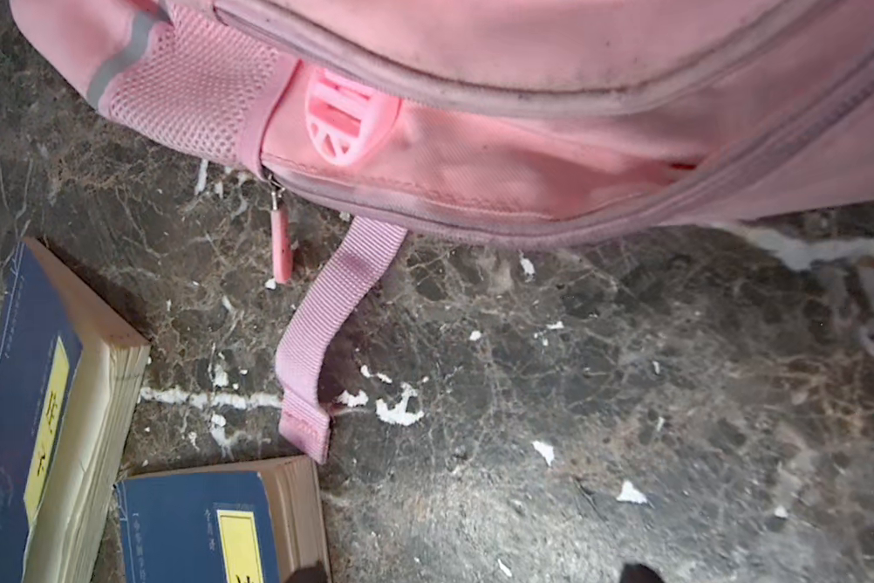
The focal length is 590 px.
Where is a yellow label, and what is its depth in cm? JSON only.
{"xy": [62, 364], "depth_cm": 29.1}
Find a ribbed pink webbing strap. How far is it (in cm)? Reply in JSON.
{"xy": [371, 244], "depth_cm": 21.7}
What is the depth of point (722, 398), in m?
0.160
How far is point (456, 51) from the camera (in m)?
0.152
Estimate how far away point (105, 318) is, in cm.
29.8
